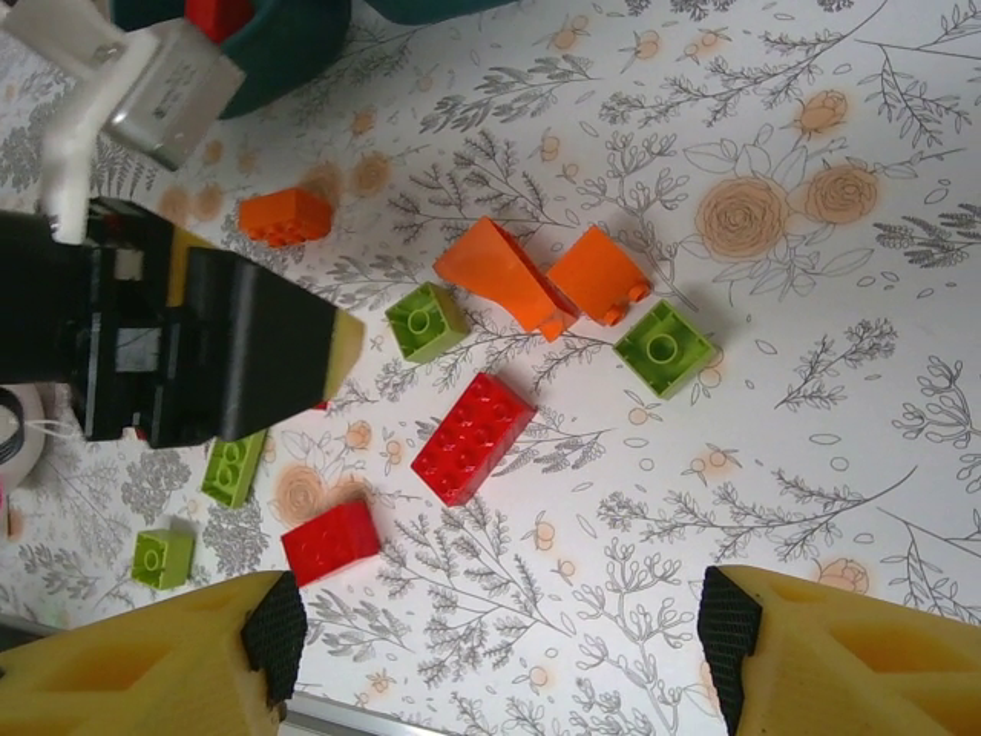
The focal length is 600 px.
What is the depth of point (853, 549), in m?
0.240
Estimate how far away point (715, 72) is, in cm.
28.6
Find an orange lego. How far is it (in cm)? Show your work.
Location: (593, 275)
Edge pixels: (570, 248), (627, 305)
Apparent size = √((627 − 570)² + (305 − 248)²) = 81 px
Physical size ≈ 4.0 cm
Distance = focal length × physical size / apparent size = 600 × 4.0 / 81 = 29.6 cm
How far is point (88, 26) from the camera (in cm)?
18.4
